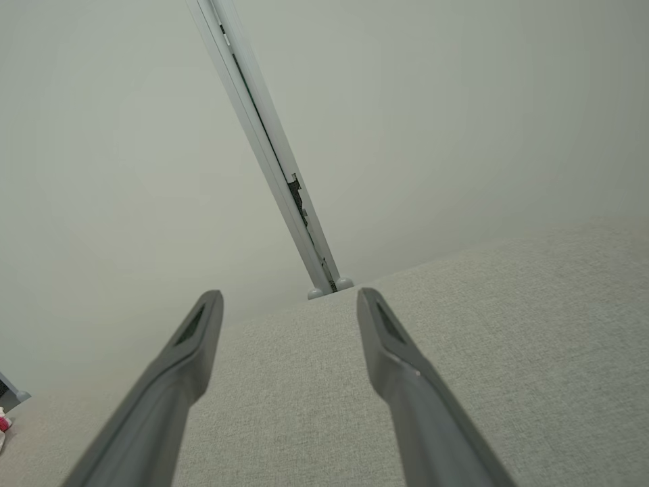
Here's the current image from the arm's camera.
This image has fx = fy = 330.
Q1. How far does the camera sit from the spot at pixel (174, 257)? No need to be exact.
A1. 731 mm

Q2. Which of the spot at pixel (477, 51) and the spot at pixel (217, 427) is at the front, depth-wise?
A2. The spot at pixel (217, 427)

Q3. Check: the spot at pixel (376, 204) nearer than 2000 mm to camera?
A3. Yep

